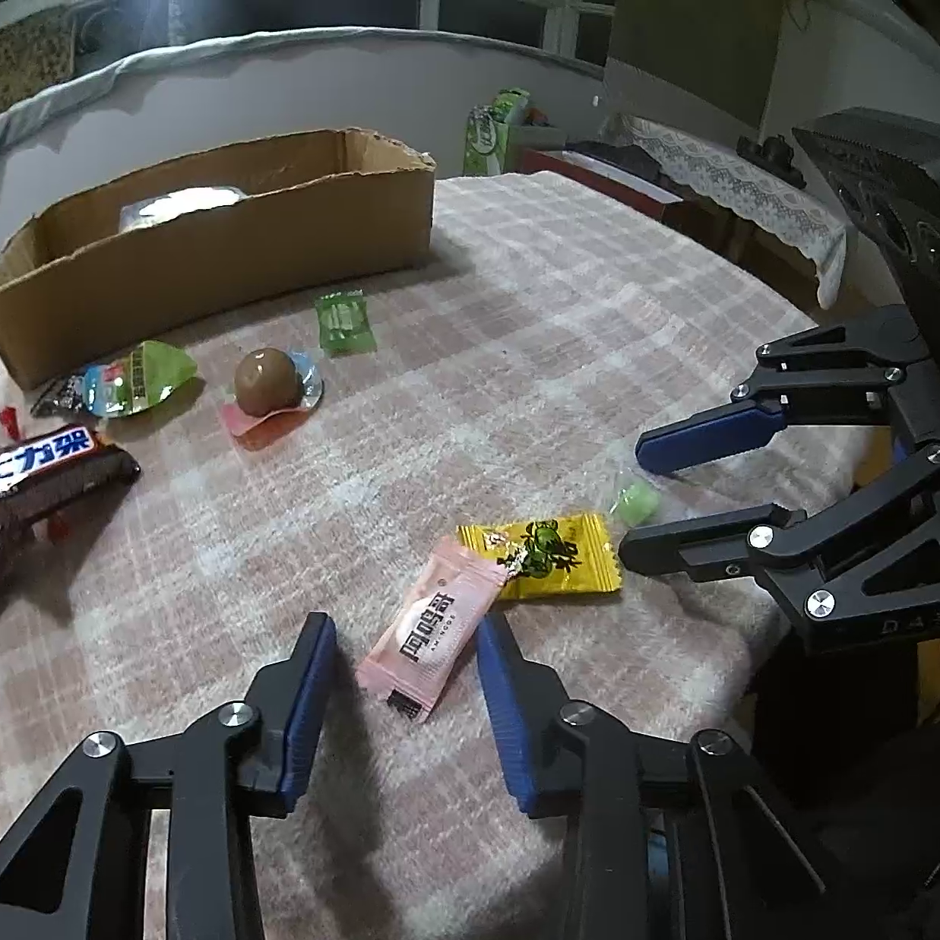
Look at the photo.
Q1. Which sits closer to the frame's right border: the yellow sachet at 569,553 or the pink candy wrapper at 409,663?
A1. The yellow sachet.

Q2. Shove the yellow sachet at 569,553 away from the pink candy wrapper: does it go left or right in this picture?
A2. Right.

